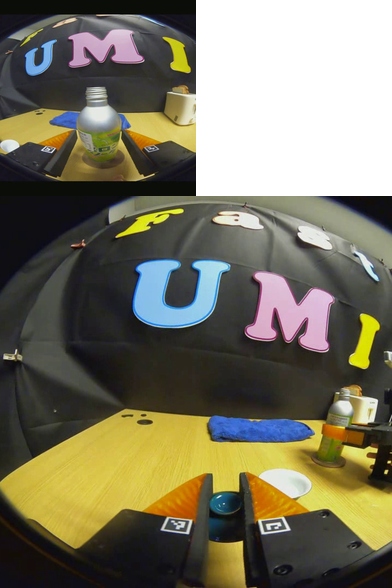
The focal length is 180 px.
### How far is the wooden table at (124, 456) from where the picture was taken, in cm? Just the number.
31.8

### How far is the blue cloth at (260, 430) from where the picture was taken, in cm? Just the number.
47.3

### How far is the white teacup at (284, 481) from where the picture was taken, in cm? Just the number.
20.7

### How far is the dark teal teacup lid at (225, 506) from where the picture was taken, in cm? Just the number.
9.4

### How far is the bottle at (339, 417) from where the picture was taken, in cm? Just the number.
26.9

### How far is the surface at (312, 430) from where the picture was taken, in cm? Just the number.
45.2

### The surface at (358, 321) and the surface at (209, 500): which of them is farther from the lens?
surface at (358, 321)

### Check if the surface at (177, 438) is closer to camera than the surface at (238, 400). Answer yes or no.
Yes

